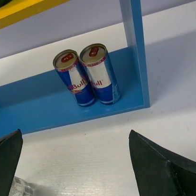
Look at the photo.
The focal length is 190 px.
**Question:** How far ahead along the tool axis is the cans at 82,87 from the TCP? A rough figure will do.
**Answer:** The cans at 82,87: 0.21 m.

